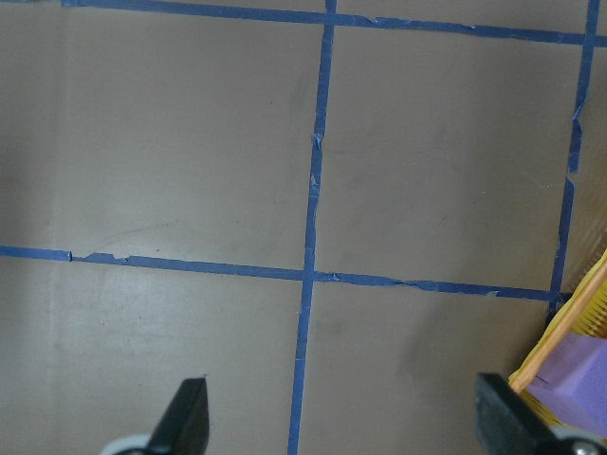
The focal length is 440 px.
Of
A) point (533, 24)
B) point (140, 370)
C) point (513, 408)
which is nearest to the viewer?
point (513, 408)

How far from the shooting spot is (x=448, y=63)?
0.40m

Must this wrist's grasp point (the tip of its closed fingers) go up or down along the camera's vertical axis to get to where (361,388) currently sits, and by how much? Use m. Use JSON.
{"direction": "down", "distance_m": 0.102}

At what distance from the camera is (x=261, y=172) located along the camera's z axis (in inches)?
16.24

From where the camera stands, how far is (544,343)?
0.35 meters

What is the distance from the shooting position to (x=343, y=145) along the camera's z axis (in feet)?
1.34

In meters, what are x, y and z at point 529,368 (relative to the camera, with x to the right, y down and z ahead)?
(0.178, 0.116, 0.353)

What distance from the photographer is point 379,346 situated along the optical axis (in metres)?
0.43

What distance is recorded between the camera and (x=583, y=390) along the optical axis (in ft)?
1.13

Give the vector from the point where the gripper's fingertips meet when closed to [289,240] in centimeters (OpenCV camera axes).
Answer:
(-2.9, -4.5, 25.9)

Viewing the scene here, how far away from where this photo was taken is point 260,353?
0.43 metres

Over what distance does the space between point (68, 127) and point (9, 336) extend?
21.7cm

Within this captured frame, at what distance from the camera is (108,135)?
0.41m

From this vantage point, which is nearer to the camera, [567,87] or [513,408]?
[513,408]

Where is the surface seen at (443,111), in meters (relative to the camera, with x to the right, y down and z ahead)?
(0.123, -0.104, 0.403)

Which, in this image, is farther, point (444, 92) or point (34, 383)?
point (34, 383)

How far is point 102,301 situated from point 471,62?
416mm

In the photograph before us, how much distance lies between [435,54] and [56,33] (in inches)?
13.76

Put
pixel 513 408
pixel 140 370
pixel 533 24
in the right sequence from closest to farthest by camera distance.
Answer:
pixel 513 408, pixel 533 24, pixel 140 370

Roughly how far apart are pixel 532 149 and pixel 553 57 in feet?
0.28

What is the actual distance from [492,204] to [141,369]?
37.7cm

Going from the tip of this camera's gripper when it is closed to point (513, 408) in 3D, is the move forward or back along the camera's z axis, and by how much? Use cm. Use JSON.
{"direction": "back", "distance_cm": 3.9}

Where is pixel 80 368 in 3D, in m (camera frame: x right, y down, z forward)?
(-0.229, 0.144, 0.437)

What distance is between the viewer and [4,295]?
43.1cm

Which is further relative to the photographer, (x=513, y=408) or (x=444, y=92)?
(x=444, y=92)

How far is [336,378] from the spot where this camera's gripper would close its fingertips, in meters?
0.29

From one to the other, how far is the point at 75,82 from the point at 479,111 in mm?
375
